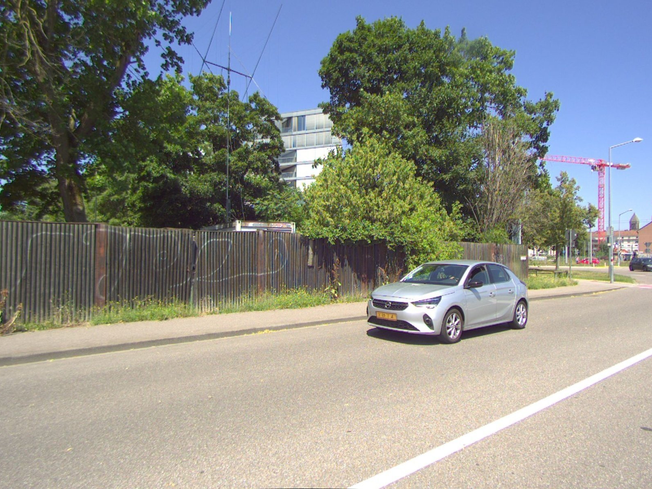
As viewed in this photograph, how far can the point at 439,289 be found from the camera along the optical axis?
7598 mm

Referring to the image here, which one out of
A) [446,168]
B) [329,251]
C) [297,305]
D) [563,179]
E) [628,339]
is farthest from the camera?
[563,179]

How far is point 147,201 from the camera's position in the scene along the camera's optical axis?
28.0 meters

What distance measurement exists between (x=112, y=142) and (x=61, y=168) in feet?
7.22

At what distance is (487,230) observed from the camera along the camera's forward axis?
20.2 m

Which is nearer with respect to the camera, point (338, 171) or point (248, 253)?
point (248, 253)

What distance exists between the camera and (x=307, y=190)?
677 inches

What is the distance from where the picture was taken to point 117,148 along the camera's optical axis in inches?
559

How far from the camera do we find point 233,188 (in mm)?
34549

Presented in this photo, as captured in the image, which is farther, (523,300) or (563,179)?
(563,179)

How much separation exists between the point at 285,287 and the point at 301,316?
2165 millimetres

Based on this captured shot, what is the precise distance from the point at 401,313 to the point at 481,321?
1537mm

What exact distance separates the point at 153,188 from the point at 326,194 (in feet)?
43.6

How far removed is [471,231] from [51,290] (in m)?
21.7

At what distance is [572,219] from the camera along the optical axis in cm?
3587

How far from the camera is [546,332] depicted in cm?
806

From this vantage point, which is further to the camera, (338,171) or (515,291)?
(338,171)

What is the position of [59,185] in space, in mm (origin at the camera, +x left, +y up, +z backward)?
(10701, 2284, -15722)

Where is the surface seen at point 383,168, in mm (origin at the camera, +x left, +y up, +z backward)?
(-2416, 3125, -17244)

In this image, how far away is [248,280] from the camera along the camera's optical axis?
1082cm

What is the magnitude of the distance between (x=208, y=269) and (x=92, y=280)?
2.59 meters

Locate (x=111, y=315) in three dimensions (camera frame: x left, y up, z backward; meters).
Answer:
(4.52, -1.44, -8.25)

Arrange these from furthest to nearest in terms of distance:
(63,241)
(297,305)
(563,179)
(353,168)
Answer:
1. (563,179)
2. (353,168)
3. (297,305)
4. (63,241)
